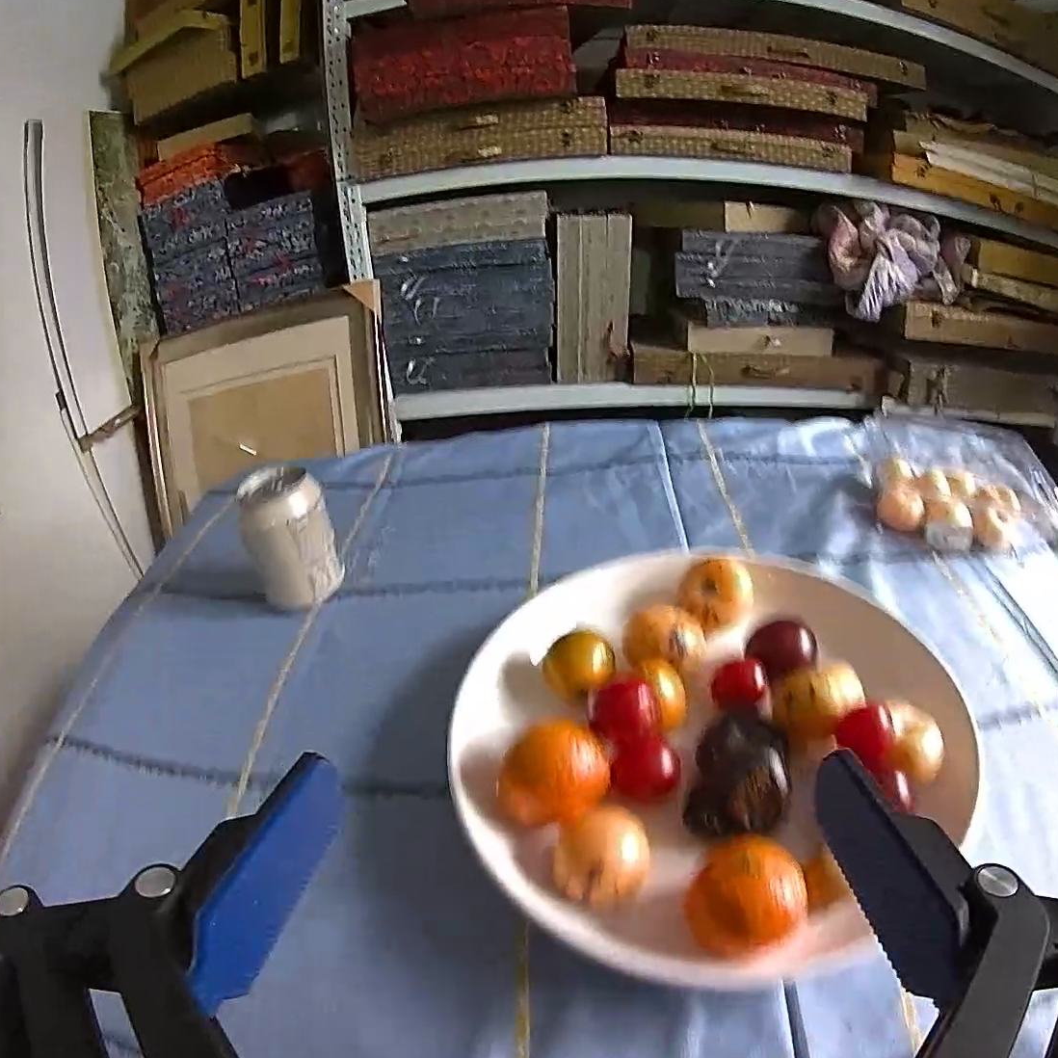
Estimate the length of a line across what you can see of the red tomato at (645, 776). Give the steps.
Actual size ≈ 3.0 cm
Endpoints: (645, 734), (645, 802)
Apparent size = 802 - 734 = 68 px
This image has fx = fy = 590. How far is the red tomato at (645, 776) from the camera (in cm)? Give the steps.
Distance = focal length · actual size / apparent size = 590 · 3.0 / 68 = 26.0 cm
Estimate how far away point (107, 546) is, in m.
1.107
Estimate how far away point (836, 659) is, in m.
0.323
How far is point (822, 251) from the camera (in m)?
1.096
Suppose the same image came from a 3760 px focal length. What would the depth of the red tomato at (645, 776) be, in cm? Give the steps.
Distance = focal length · actual size / apparent size = 3760 · 3.0 / 68 = 165.9 cm
